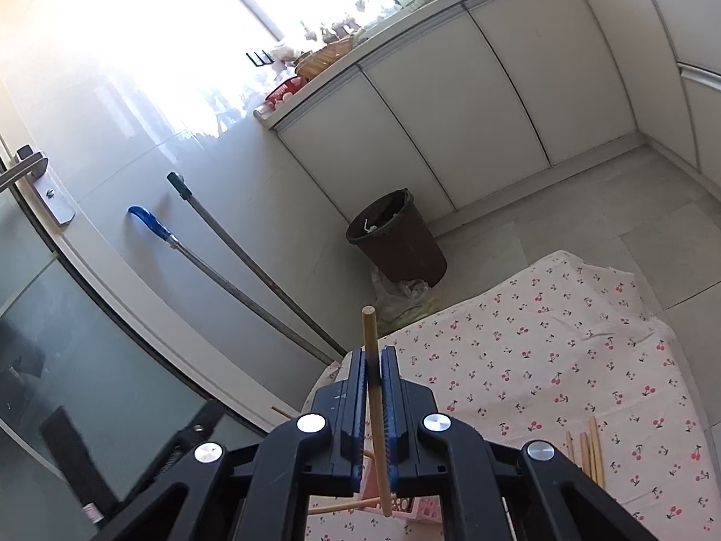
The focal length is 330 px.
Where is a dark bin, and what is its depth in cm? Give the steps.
Position in the image: (402, 246)
Endpoints: (371, 260), (428, 230)
Span in pixels = √((428 - 371)² + (260 - 230)²) = 64 px
True span ≈ 21.3 cm
Depth = focal length · true span / span in pixels = 330 · 21.3 / 64 = 109.8 cm
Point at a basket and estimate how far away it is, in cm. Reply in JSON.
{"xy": [309, 66], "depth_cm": 103.9}
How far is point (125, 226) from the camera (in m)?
0.548
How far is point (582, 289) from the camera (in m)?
0.429
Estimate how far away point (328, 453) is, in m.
0.073
